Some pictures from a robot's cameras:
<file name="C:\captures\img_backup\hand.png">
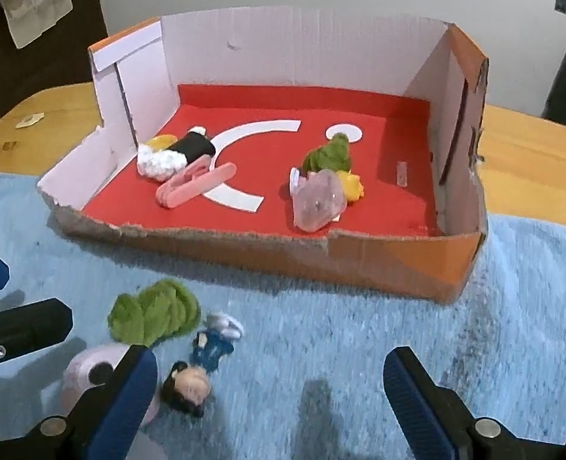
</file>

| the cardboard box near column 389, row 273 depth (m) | 0.179 |
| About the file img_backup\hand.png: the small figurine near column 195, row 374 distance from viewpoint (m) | 0.153 |
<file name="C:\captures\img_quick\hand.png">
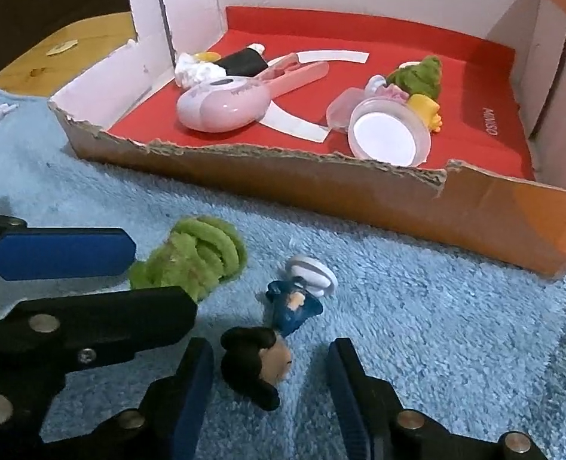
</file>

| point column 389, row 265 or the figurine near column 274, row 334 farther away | point column 389, row 265 |
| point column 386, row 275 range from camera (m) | 0.144 |
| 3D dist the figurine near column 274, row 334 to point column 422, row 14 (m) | 0.277 |
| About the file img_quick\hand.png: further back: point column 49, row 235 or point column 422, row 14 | point column 422, row 14 |
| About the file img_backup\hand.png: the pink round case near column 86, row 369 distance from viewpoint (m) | 0.147 |
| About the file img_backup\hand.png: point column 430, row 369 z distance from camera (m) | 0.163 |
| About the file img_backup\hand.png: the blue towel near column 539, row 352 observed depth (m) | 0.156 |
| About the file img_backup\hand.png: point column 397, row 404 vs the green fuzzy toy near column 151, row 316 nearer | point column 397, row 404 |
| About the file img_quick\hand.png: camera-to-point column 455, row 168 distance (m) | 0.107 |
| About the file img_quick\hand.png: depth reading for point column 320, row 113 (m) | 0.214 |
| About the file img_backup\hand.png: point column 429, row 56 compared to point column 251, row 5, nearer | point column 429, row 56 |
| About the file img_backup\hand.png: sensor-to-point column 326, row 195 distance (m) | 0.216 |
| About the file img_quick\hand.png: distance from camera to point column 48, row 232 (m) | 0.113 |
